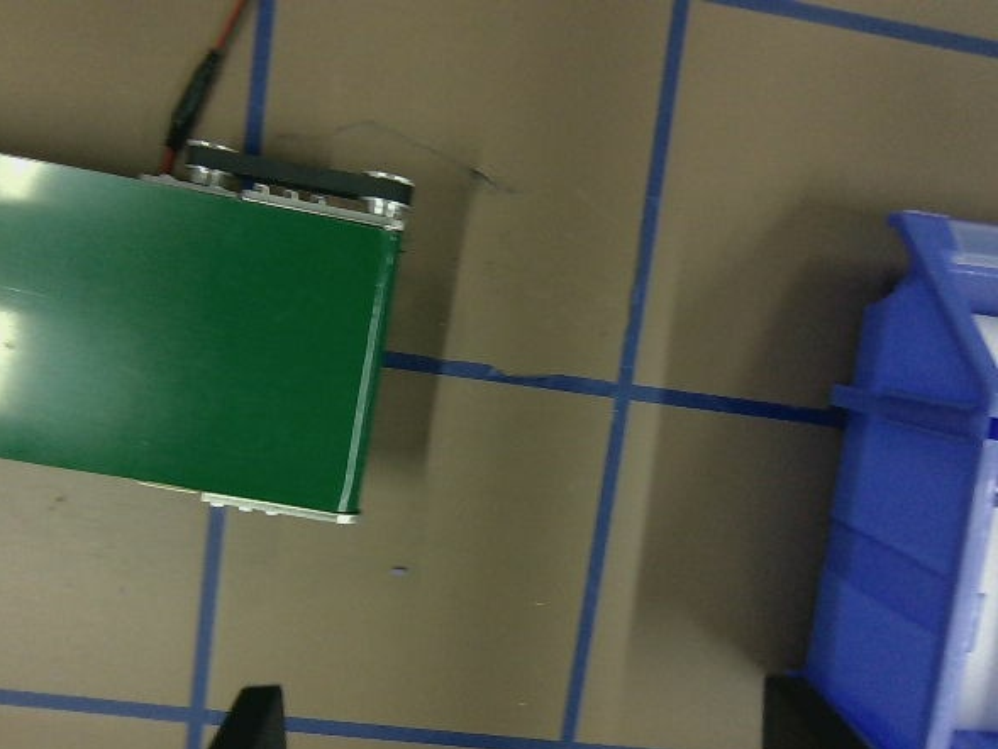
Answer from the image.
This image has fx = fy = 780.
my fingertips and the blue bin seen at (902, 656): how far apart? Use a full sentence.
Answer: The blue bin is located 13.8 in from the end effector's fingertips.
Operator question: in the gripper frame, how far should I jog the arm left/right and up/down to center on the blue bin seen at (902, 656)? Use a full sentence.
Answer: In the end effector's frame, pointing the fingers straight at the blue bin seen at (902, 656) calls for a shift of 8.9 in to the right and 3.9 in down.
